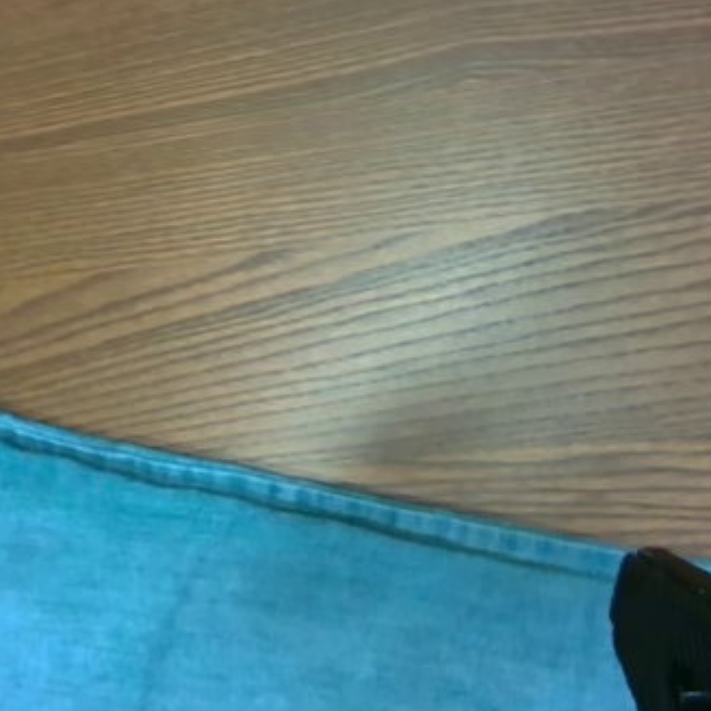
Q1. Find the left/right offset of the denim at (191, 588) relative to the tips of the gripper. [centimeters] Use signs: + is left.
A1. +5.2

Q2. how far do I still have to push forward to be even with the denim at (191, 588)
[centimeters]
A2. 21.9

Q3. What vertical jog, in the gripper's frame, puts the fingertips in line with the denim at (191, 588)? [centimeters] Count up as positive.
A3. -21.9

